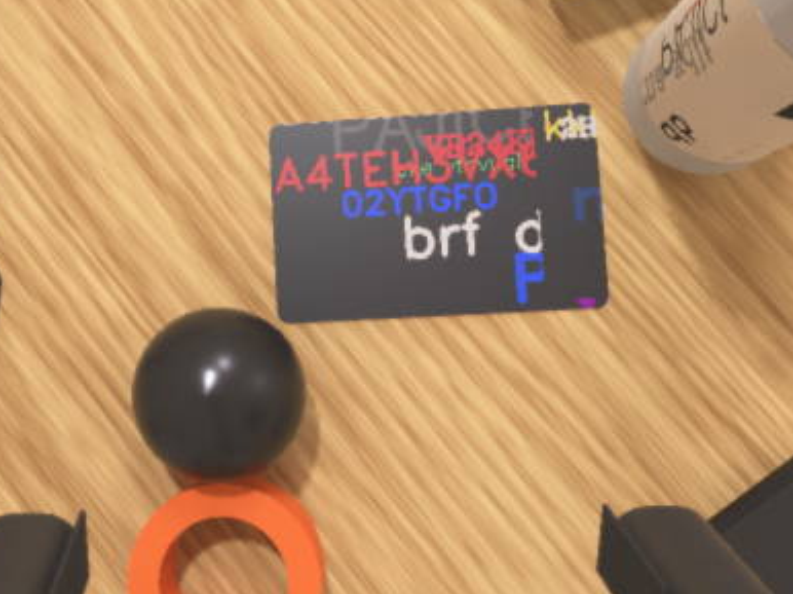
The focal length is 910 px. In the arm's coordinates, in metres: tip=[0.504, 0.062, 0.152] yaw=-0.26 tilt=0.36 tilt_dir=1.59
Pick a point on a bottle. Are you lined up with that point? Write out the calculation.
Bottle: pixel (783, 38)
Spot straight below the gripper: (352, 444)
Gap right in the picture: about 0.077 m
Gap up in the picture: about 0.077 m
Picture right, in the arm's axes = (cos(yaw), sin(yaw)) = (cos(-0.26), sin(-0.26)) = (0.966, -0.257)
Picture up, in the arm's axes = (-sin(yaw), cos(yaw)) = (0.257, 0.966)
Move = gap right * picture right + gap up * picture up = 0.077 * (0.966, -0.257) + 0.077 * (0.257, 0.966) = (0.094, 0.055) m
Goal = tip + move = (0.504, 0.062) + (0.094, 0.055) = (0.598, 0.117) m
Distance to move = sqrt(0.094^2 + 0.055^2) = 0.109 m
Lined up (within 0.02 m)? 0.109 >= 0.02, so no
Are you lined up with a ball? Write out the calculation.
Ball: pixel (218, 395)
Spot straight below the gripper: (352, 444)
Gap right in the picture: about -0.028 m
Gap up in the picture: about 0.015 m
Picture right, in the arm's axes = (cos(yaw), sin(yaw)) = (cos(-0.26), sin(-0.26)) = (0.966, -0.257)
Picture up, in the arm's axes = (-sin(yaw), cos(yaw)) = (0.257, 0.966)
Move = gap right * picture right + gap up * picture up = -0.028 * (0.966, -0.257) + 0.015 * (0.257, 0.966) = (-0.023, 0.022) m
Goal = tip + move = (0.504, 0.062) + (-0.023, 0.022) = (0.481, 0.084) m
Distance to move = sqrt((-0.023)^2 + 0.022^2) = 0.032 m
Lined up (within 0.02 m)? 0.032 >= 0.02, so no
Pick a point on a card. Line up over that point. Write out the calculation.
Card: pixel (438, 214)
Spot straight below the gripper: (352, 444)
Gap right in the picture: about 0.024 m
Gap up in the picture: about 0.060 m
Picture right, in the arm's axes = (cos(yaw), sin(yaw)) = (cos(-0.26), sin(-0.26)) = (0.966, -0.257)
Picture up, in the arm's axes = (-sin(yaw), cos(yaw)) = (0.257, 0.966)
Move = gap right * picture right + gap up * picture up = 0.024 * (0.966, -0.257) + 0.060 * (0.257, 0.966) = (0.039, 0.052) m
Goal = tip + move = (0.504, 0.062) + (0.039, 0.052) = (0.543, 0.114) m
Distance to move = sqrt(0.039^2 + 0.052^2) = 0.065 m
Lined up to begin with (within 0.02 m)? 0.065 >= 0.02, so no
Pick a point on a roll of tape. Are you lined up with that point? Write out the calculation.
Roll of tape: pixel (163, 590)
Spot straight below the gripper: (352, 444)
Gap right in the picture: about -0.047 m
Gap up in the picture: about -0.034 m
Picture right, in the arm's axes = (cos(yaw), sin(yaw)) = (cos(-0.26), sin(-0.26)) = (0.966, -0.257)
Picture up, in the arm's axes = (-sin(yaw), cos(yaw)) = (0.257, 0.966)
Move = gap right * picture right + gap up * picture up = -0.047 * (0.966, -0.257) + (-0.034) * (0.257, 0.966) = (-0.054, -0.021) m
Goal = tip + move = (0.504, 0.062) + (-0.054, -0.021) = (0.450, 0.041) m
Distance to move = sqrt((-0.054)^2 + (-0.021)^2) = 0.058 m
Lined up (within 0.02 m)? 0.058 >= 0.02, so no
